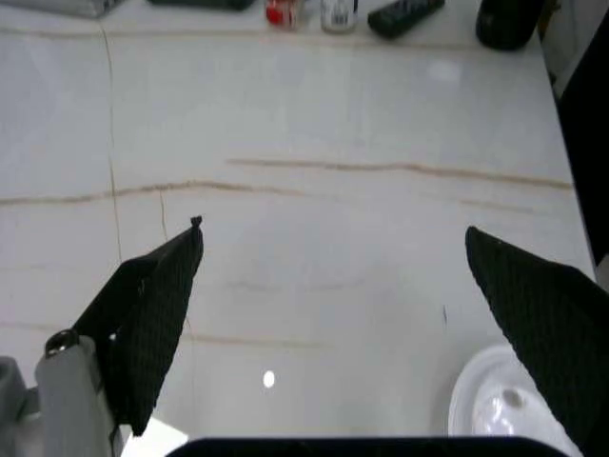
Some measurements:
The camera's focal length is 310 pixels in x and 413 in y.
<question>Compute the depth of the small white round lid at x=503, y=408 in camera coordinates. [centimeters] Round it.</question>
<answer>It's roughly 19 centimeters from the lens.</answer>
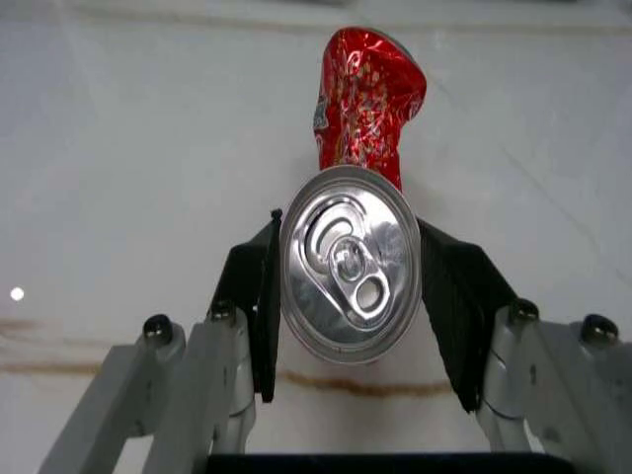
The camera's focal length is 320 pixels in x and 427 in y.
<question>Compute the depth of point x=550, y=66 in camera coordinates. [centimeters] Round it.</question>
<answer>It's roughly 29 centimeters from the lens.</answer>
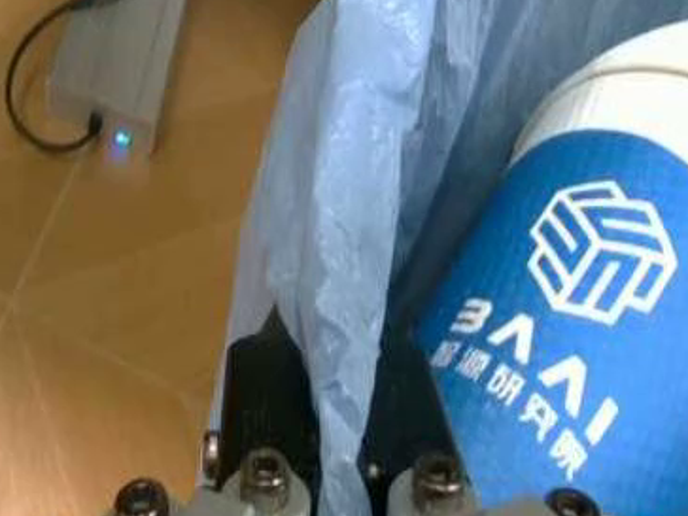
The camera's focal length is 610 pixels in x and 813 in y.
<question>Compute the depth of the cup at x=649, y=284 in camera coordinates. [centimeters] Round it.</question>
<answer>It's roughly 12 centimeters from the lens.</answer>
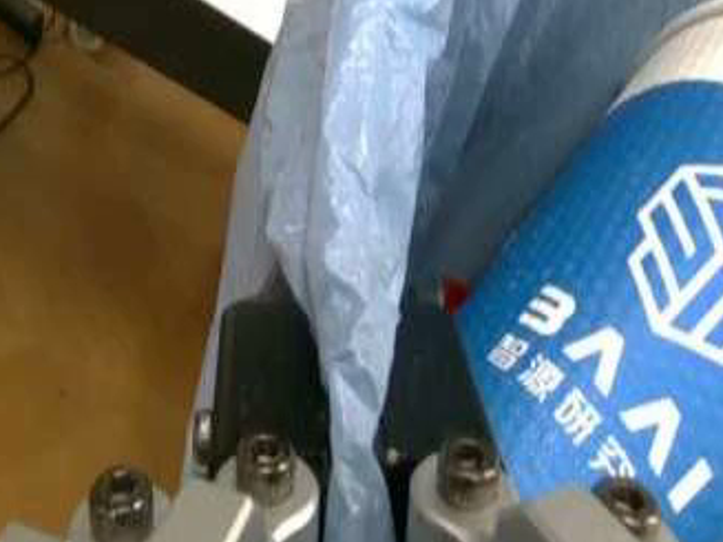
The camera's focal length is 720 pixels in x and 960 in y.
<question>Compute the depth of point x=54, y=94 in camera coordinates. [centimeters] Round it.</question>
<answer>It's roughly 125 centimeters from the lens.</answer>
